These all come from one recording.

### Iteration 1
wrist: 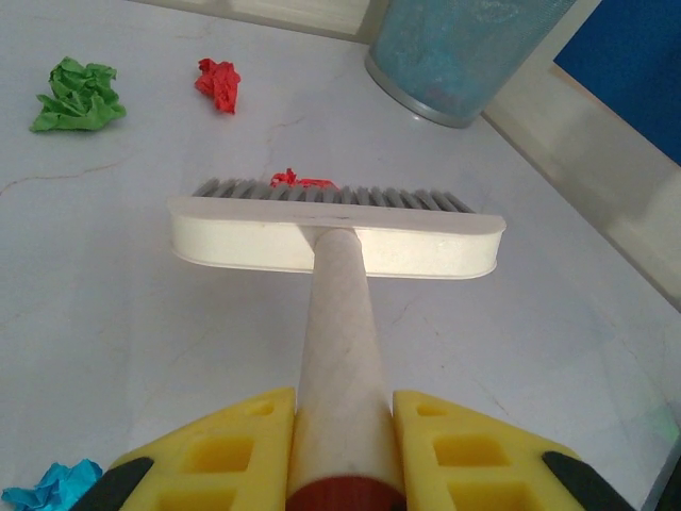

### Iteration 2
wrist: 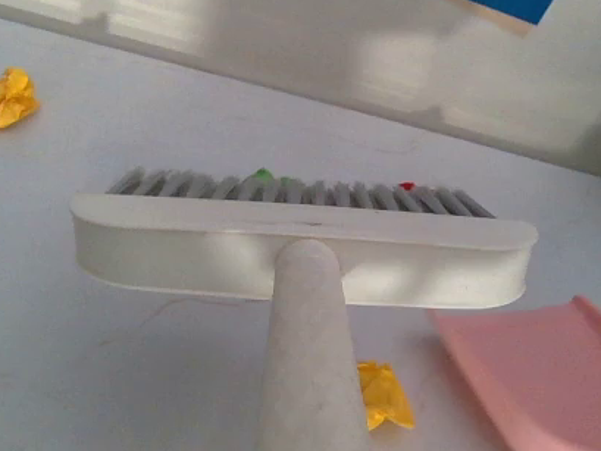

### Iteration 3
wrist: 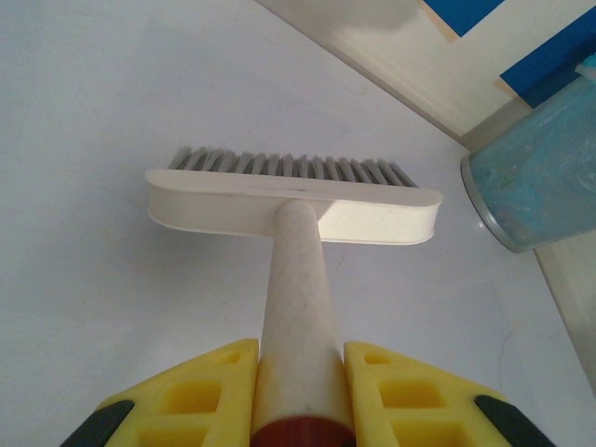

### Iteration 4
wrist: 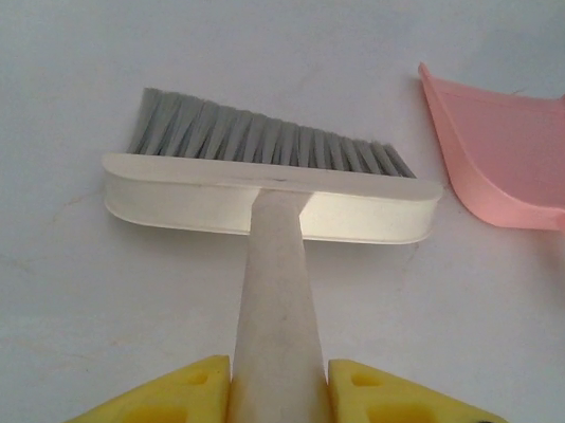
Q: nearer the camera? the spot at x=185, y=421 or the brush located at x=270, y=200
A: The spot at x=185, y=421
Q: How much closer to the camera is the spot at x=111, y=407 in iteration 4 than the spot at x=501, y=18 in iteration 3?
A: 49.5 cm
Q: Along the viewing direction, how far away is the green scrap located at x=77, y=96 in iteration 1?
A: About 31.7 cm
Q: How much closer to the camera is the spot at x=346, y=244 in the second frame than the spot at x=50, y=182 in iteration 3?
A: 4.7 cm
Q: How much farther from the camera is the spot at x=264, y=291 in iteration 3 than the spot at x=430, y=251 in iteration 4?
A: 4.3 cm
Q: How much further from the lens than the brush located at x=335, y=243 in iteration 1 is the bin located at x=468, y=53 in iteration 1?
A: About 39.8 cm
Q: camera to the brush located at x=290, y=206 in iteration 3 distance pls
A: About 17.0 cm
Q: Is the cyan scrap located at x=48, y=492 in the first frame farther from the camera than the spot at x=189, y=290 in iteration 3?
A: No
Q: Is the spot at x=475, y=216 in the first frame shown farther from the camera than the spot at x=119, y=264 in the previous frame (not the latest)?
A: No
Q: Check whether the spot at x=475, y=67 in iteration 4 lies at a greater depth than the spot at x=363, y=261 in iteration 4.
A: Yes
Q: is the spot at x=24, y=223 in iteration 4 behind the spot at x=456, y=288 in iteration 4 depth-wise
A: No
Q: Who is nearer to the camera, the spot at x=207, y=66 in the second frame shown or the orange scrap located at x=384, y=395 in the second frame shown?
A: The orange scrap located at x=384, y=395 in the second frame shown
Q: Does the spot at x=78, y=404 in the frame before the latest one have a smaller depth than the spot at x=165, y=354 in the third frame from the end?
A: Yes
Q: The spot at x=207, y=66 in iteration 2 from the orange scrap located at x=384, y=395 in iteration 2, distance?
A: About 40.6 cm
